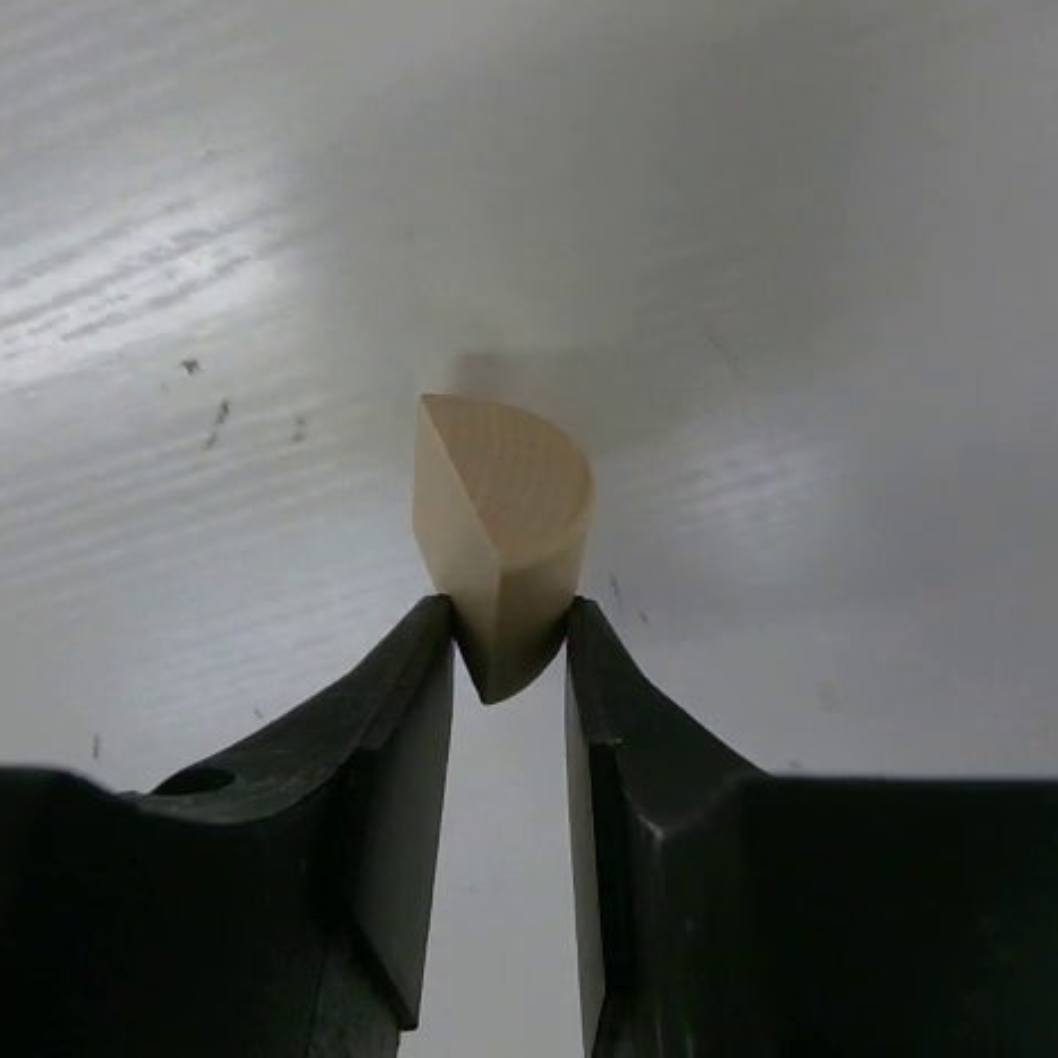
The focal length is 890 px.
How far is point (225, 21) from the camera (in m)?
0.135
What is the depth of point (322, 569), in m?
0.176
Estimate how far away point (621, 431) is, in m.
0.169
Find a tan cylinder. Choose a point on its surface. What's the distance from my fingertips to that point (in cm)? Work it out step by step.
Where the fingertips would meet: pixel (508, 622), depth ≈ 14.9 cm
Tan cylinder: pixel (506, 526), depth ≈ 13.2 cm
Forward = object depth − fingertip depth = 13.2 − 14.9 = -1.7 cm
Right of the fingertips ≈ 0.0 cm
Down from the fingertips ≈ -1.6 cm
Total distance = √(forward² + right² + down²) = √((-1.7)² + 0.0² + (-1.6)²) = 2.3 cm
